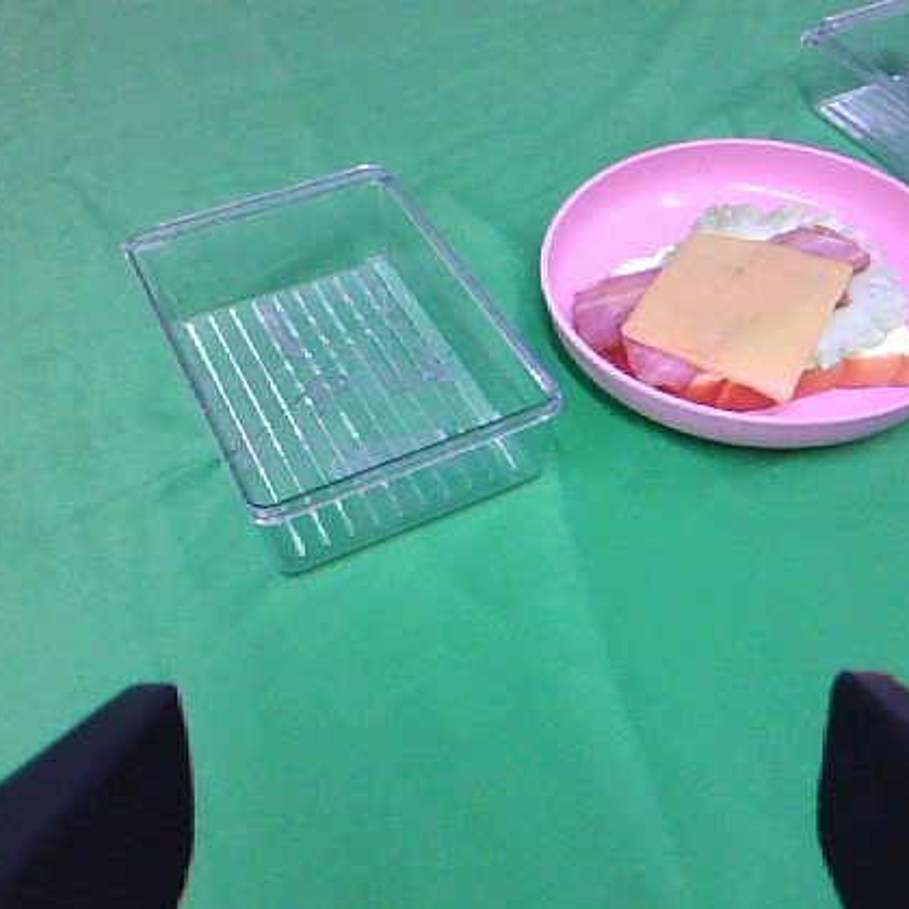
**Question:** Please say which way the cheese slice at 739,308 must be moved horizontally for it to be centred in this photo.
1. left
2. right
**Answer:** 1. left

**Question:** Is the cheese slice over 19cm across?
1. Yes
2. No
**Answer:** 2. No

**Question:** Which way does the plate at 639,206 need to move, left or right, to be horizontally centred in the photo?
1. right
2. left
**Answer:** 2. left

